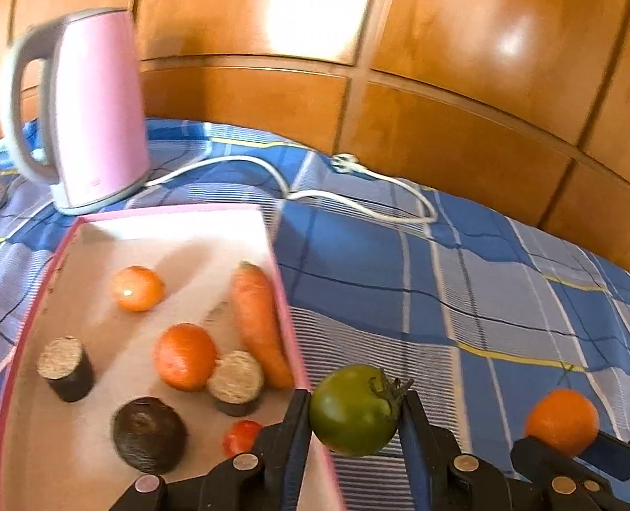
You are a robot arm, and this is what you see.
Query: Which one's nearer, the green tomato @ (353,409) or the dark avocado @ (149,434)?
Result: the green tomato
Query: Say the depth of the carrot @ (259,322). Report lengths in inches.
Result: ~8.0 inches
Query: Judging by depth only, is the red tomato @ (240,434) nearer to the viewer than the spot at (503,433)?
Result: yes
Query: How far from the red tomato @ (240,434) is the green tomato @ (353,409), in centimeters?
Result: ~7.9 centimeters
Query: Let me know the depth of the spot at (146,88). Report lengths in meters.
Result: ~0.455 meters
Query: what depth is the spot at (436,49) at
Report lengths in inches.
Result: ~15.1 inches
